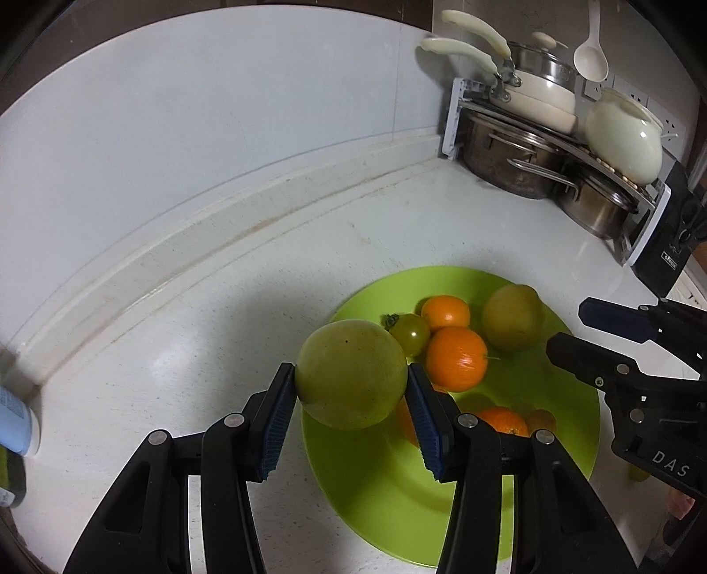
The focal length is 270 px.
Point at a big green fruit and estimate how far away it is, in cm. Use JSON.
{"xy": [352, 367], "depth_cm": 9.6}
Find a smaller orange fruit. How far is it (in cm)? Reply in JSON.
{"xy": [442, 311], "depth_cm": 17.4}
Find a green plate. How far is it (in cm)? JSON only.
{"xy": [376, 481], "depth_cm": 12.1}
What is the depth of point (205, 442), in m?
0.06
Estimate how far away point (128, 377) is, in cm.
16.3
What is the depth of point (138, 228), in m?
0.19
